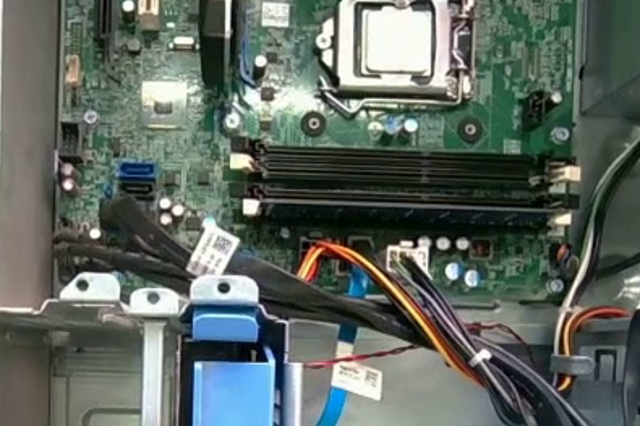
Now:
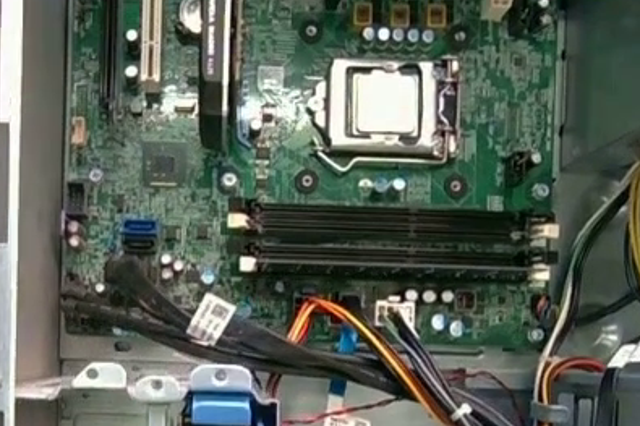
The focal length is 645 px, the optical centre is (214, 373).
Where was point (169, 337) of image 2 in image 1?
[167, 277]
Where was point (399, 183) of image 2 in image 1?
[410, 126]
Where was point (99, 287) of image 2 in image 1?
[94, 233]
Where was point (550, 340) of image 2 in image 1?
[570, 292]
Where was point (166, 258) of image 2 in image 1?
[165, 202]
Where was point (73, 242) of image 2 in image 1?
[67, 185]
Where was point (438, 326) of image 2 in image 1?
[452, 276]
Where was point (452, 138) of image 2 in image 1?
[467, 78]
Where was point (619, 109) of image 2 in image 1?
out of view
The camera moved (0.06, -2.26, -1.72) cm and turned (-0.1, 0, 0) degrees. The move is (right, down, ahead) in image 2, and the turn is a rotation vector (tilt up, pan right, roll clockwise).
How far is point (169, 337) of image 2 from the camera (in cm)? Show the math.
In image 1: (167, 277)
Lens distortion: small
Corrected for the turn = (167, 277) rotated by (0.1, 0, 0) degrees = (167, 276)
Shift in y = 276 - 337 = -61 px
Pixels from centre = 276 - 373 = -97 px
Depth = (focal length × move down - pixels from centre × move ahead) / shift = (645 × (-2.26) - (-97) × (-1.72)) / (-61) = (-1457.7 - 166.84) / (-61) = -1624.54 / (-61) = 26.6 cm
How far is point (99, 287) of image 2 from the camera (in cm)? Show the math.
In image 1: (94, 233)
Lens distortion: small
Corrected for the turn = (94, 233) rotated by (0.1, 0, 0) degrees = (94, 232)
Shift in y = 232 - 287 = -55 px
Pixels from centre = 232 - 373 = -141 px
Depth = (focal length × move down - pixels from centre × move ahead) / shift = (645 × (-2.26) - (-141) × (-1.72)) / (-55) = (-1457.7 - 242.52) / (-55) = -1700.22 / (-55) = 30.9 cm
